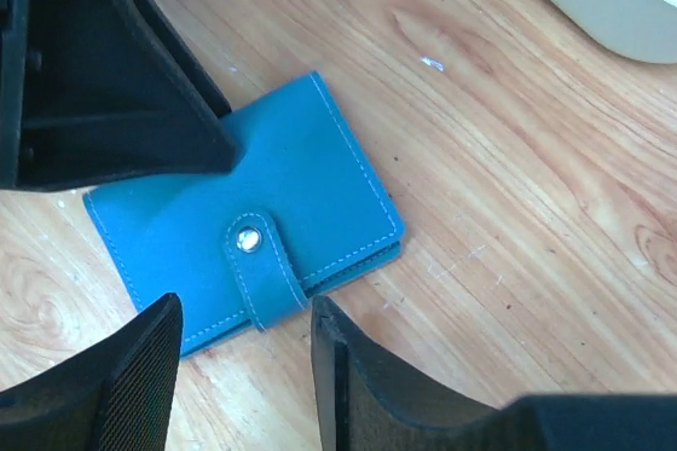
fingertip distance (the blue card holder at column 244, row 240): 1.8 inches
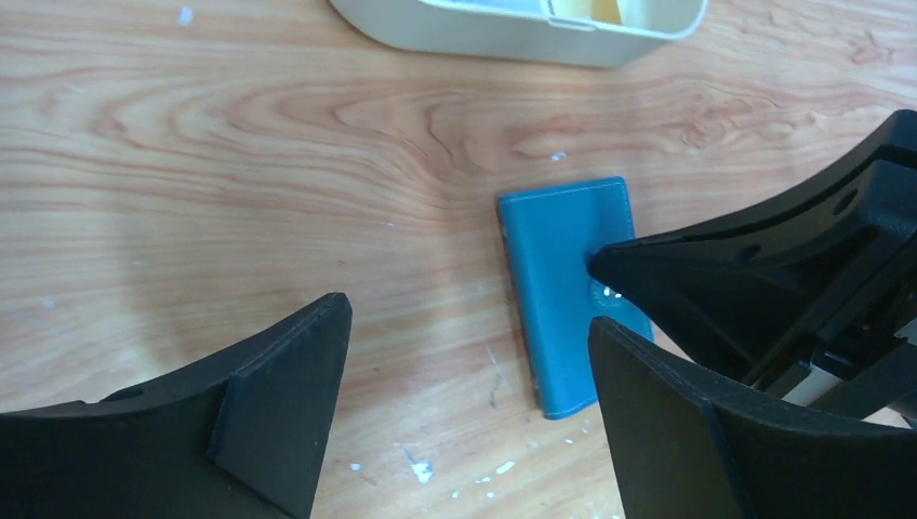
fingertip distance (the blue card holder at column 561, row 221): 3.6 inches
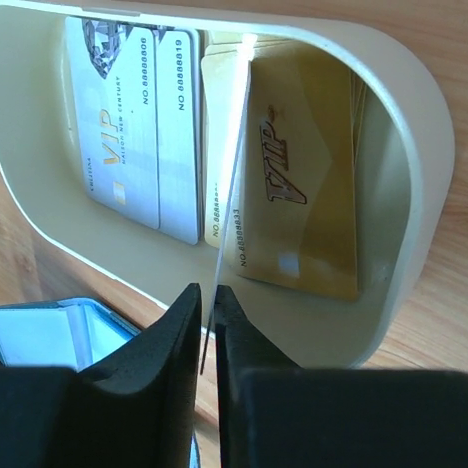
fingertip distance (the card holder at column 326, row 330): 1.7 inches
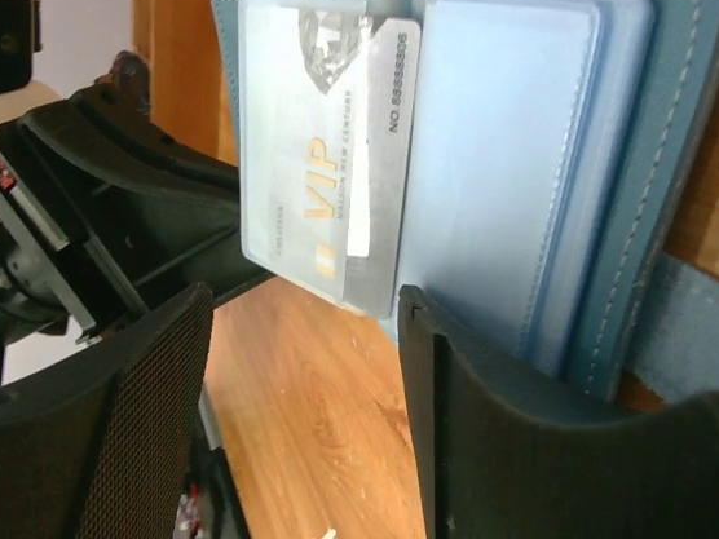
fingertip distance (the whitish credit card at column 330, row 61): 2.6 inches
